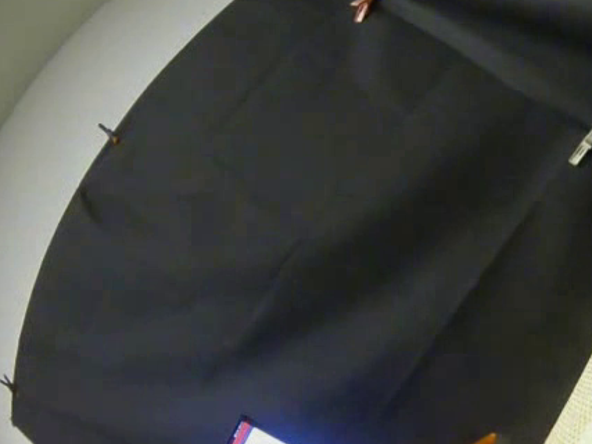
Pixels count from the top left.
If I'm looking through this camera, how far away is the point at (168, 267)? ~118.1cm.
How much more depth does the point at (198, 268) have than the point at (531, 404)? ~27.8cm.
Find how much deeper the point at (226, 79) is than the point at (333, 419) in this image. ~22.9cm.
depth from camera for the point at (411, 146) ~104.2cm.
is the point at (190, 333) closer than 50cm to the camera No.
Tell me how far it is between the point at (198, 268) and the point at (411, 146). ~62.6cm.
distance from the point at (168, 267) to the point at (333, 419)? ~59.5cm.
